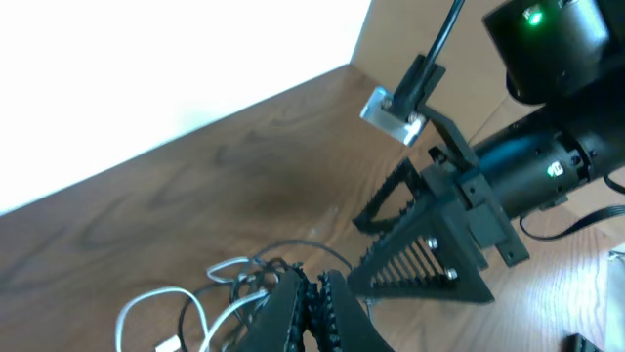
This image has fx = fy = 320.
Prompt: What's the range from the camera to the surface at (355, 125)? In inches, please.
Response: 30.1 inches

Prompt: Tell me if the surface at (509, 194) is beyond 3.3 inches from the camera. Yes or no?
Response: yes

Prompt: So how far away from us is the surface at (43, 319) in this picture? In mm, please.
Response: 364 millimetres

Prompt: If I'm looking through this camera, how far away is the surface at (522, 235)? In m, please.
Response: 0.662 metres

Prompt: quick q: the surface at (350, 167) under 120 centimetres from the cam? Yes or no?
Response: yes

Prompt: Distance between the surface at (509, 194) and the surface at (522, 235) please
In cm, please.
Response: 58.2 centimetres

